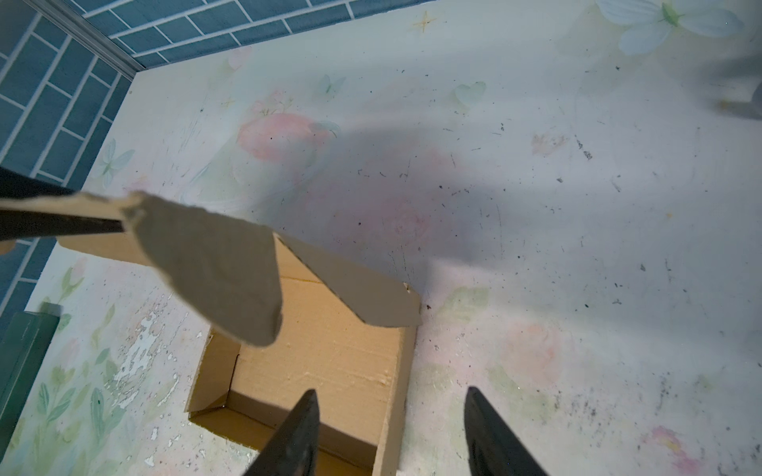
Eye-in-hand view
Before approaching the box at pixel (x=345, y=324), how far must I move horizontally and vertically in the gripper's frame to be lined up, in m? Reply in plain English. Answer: Shift 0.040 metres left and 0.098 metres down.
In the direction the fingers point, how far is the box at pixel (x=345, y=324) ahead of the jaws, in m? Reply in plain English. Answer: The box at pixel (x=345, y=324): 0.148 metres.
